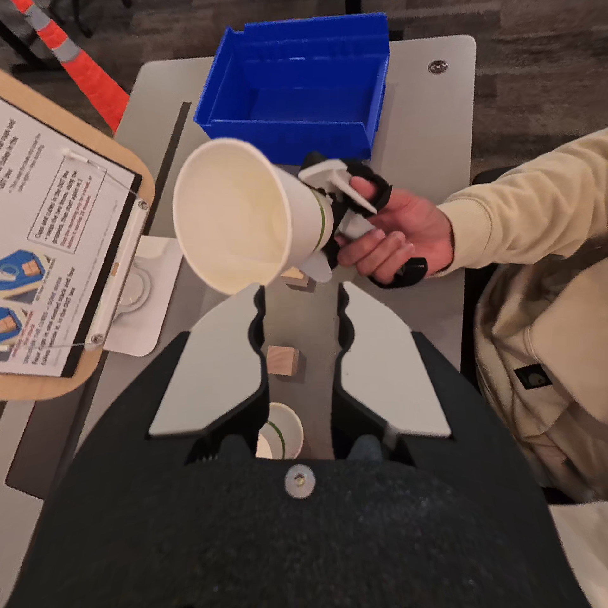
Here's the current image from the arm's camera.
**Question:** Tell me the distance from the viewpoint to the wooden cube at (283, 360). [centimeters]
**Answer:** 36.3 centimeters

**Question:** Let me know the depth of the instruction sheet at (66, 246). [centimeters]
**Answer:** 30.4 centimeters

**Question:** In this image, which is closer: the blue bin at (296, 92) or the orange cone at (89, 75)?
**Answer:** the blue bin

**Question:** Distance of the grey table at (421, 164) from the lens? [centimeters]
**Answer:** 44.0 centimeters

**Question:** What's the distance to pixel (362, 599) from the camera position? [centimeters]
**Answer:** 3.7 centimeters

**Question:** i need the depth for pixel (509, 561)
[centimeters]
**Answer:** 4.0 centimeters

